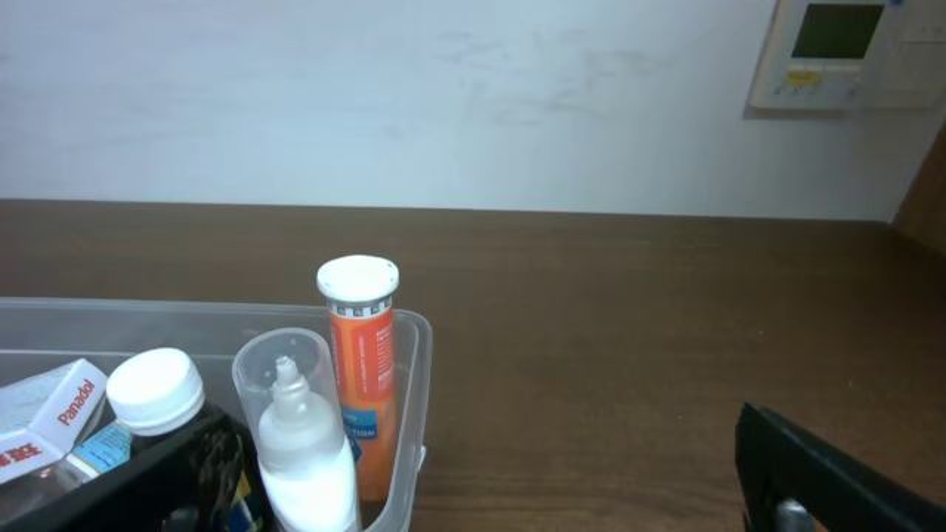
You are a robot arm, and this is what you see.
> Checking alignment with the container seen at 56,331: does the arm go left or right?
left
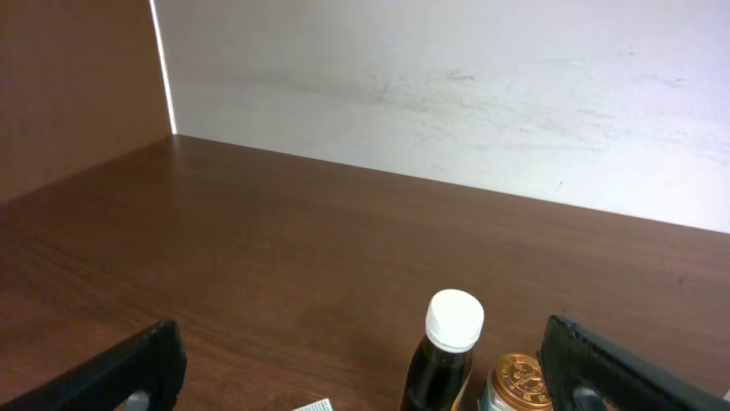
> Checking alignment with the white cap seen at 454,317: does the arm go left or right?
right
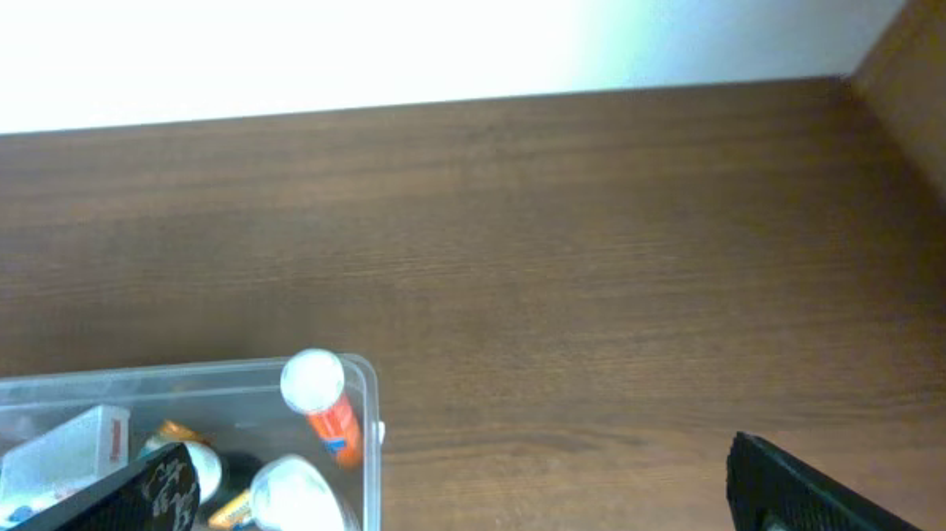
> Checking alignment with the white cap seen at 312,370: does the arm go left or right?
left
